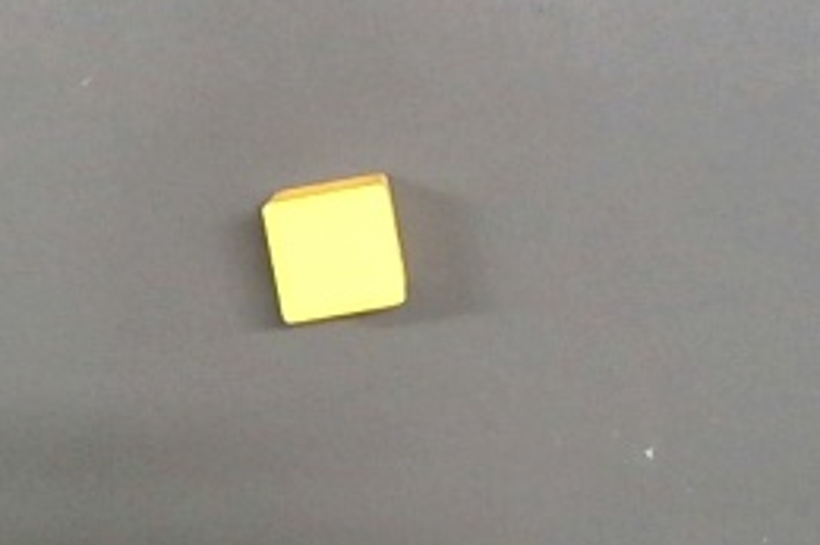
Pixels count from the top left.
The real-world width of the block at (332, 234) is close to 52 mm.
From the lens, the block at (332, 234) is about 490 mm away.
